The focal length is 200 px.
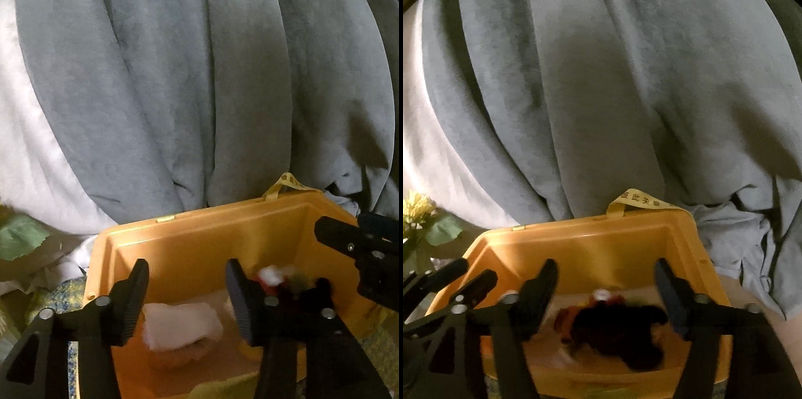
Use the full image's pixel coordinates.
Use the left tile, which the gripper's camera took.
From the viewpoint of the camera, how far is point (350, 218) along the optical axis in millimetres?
190

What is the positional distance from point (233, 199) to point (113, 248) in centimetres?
16.3

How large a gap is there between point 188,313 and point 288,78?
29.3 cm

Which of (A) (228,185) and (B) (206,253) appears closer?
(B) (206,253)

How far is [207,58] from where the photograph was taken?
188 mm

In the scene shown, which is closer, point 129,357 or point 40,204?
point 129,357

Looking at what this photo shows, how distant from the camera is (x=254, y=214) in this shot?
23.2 centimetres

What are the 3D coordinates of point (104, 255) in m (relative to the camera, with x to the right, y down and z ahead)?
(-0.088, 0.052, 0.167)

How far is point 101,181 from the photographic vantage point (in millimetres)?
229

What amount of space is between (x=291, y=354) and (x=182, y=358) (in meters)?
0.150

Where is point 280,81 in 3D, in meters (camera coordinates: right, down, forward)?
(0.095, -0.136, 0.188)

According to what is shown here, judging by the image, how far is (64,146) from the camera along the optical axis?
0.732 ft

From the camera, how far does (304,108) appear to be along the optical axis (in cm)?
25.5

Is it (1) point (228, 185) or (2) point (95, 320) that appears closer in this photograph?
(2) point (95, 320)

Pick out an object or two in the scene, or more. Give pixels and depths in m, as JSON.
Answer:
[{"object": "orange plastic bin", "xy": [196, 238], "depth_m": 0.221}, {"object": "white soft cloth", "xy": [183, 326], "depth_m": 0.168}]

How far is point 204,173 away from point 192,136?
0.053 m

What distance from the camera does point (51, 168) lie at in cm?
24.0

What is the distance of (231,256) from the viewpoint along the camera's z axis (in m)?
0.247
